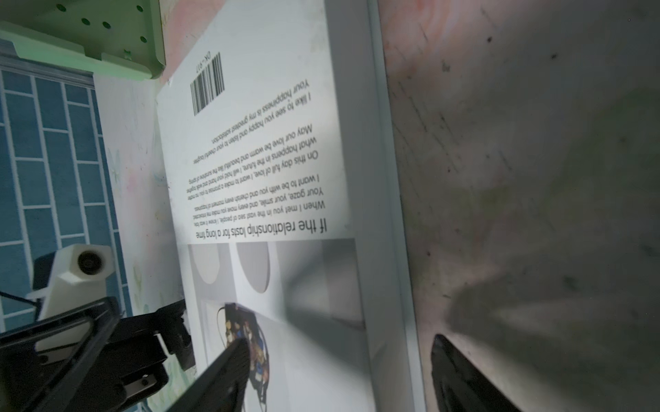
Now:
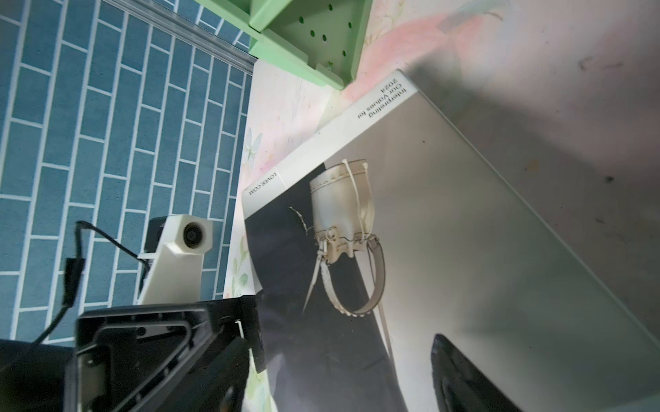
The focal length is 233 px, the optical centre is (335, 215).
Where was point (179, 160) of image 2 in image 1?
[23, 207]
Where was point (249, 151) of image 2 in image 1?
[114, 173]
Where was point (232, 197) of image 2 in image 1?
[115, 230]
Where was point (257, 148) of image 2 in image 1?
[120, 167]
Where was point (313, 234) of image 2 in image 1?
moved
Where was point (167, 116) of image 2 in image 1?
out of view
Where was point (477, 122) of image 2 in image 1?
hidden
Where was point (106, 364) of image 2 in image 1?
moved
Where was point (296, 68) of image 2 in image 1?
[86, 64]
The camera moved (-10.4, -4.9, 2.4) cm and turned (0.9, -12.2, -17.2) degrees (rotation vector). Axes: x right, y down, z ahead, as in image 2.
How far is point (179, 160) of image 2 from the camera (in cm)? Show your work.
Match in image 1: (23, 207)
Lens distortion: small
Corrected for the turn = (23, 207) rotated by (-0.9, 12.2, 17.2) degrees = (144, 145)
Parallax in x = 144 − 179 = -35 px
Pixels from centre = 144 − 335 = -191 px
Depth = (focal length × move right − pixels from centre × move ahead) / parallax = (233 × (-10.4) − (-191) × 2.4) / (-35) = (-2423.2 − (-458.4)) / (-35) = -1964.8 / (-35) = 56.1 cm
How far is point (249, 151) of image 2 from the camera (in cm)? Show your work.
Match in image 1: (114, 173)
Lens distortion: small
Corrected for the turn = (114, 173) rotated by (-0.9, 12.2, 17.2) degrees = (211, 135)
Parallax in x = 211 − 249 = -38 px
Pixels from centre = 211 − 335 = -124 px
Depth = (focal length × move right − pixels from centre × move ahead) / parallax = (233 × (-10.4) − (-124) × 2.4) / (-38) = (-2423.2 − (-297.6)) / (-38) = -2125.6 / (-38) = 55.9 cm
